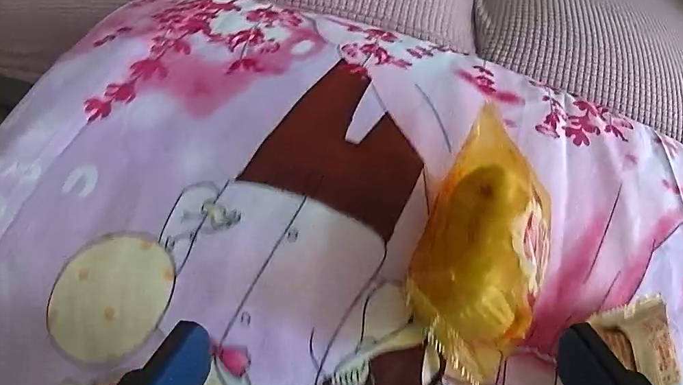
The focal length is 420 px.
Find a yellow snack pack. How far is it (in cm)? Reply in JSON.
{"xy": [483, 248], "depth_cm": 15.4}
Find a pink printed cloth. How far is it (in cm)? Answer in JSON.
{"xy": [229, 164], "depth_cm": 20.3}
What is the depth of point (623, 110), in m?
0.33
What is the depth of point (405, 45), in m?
0.29
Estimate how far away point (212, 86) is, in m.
0.23
